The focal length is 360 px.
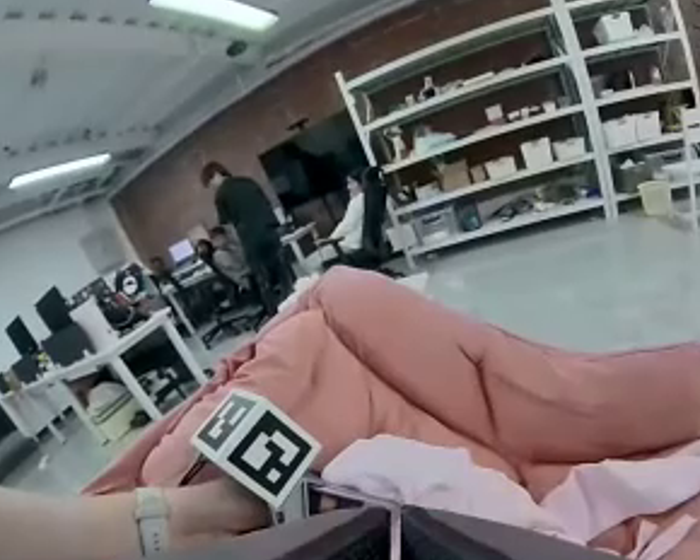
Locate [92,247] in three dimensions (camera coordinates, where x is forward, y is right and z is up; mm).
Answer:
(5155, -3971, 585)

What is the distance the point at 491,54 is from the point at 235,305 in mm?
4055

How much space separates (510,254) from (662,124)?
2.039 m

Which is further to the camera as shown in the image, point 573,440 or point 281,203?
point 281,203

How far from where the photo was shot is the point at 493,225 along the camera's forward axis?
3.572m

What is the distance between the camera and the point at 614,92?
8.917ft

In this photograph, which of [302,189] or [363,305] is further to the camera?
[302,189]

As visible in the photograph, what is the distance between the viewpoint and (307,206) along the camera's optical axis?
4.562 m

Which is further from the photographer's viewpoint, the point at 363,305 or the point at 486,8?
the point at 486,8

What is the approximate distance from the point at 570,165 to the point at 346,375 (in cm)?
390.8

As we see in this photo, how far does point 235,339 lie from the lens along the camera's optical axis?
14.004ft

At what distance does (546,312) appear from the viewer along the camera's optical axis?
205.3 centimetres

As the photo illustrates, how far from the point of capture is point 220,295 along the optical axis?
15.132 ft

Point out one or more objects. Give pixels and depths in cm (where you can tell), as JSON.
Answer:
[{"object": "seat", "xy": [544, 385], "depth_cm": 53.7}, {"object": "cloth", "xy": [457, 481]}]

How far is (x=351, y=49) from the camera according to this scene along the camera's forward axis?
3844 mm

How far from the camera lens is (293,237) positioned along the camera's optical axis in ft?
14.138

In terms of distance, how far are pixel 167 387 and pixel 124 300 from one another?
117.0 cm

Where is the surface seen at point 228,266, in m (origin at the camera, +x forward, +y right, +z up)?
(3.884, -1.309, 0.156)
